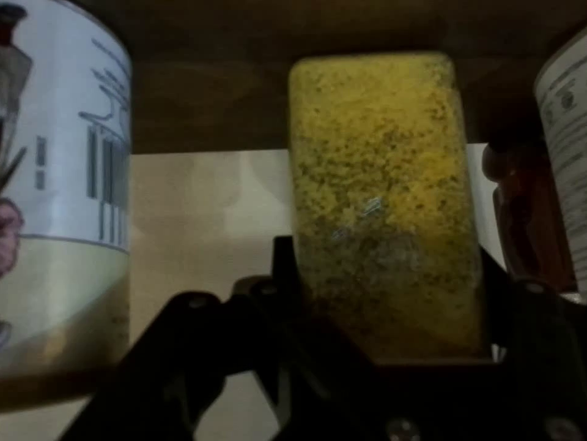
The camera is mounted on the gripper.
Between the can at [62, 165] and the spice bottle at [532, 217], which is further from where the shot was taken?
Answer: the spice bottle
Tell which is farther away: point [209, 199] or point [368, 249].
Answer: point [209, 199]
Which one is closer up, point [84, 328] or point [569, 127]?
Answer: point [84, 328]
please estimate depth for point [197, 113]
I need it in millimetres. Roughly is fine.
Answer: 193 mm
